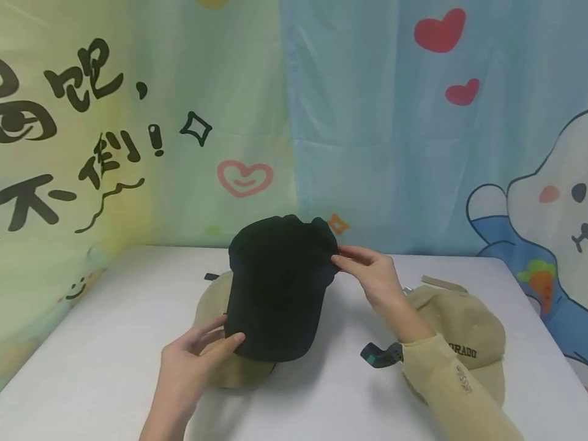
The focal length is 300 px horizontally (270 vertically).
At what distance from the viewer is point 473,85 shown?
1.658 ft

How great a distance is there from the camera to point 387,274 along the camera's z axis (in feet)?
1.484

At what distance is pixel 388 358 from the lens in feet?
1.350

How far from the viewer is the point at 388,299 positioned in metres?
0.427

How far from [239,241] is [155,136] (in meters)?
0.304

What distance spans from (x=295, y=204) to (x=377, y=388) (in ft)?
1.449

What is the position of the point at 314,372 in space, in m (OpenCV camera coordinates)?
(0.037, 0.300, 0.534)

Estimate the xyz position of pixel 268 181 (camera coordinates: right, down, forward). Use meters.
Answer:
(-0.058, -0.099, 0.700)

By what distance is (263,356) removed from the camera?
1.520 ft

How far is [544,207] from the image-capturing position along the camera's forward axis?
561mm

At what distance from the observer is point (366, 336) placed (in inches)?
22.88

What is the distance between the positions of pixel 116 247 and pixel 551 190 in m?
0.956

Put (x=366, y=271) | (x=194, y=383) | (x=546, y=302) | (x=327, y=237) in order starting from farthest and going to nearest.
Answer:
(x=546, y=302)
(x=327, y=237)
(x=366, y=271)
(x=194, y=383)

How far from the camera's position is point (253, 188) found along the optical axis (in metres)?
0.707

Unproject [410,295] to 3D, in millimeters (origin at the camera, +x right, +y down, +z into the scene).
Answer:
(246, 177, 621)

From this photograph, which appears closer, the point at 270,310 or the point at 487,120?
the point at 270,310

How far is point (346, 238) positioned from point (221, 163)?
349mm

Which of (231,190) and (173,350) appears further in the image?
(231,190)

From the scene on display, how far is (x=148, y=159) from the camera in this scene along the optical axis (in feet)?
2.190

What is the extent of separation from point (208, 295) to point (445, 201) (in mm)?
549

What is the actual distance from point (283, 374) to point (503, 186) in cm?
60.0

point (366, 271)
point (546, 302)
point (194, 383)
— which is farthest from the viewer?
point (546, 302)

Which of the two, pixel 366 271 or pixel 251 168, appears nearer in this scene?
pixel 366 271
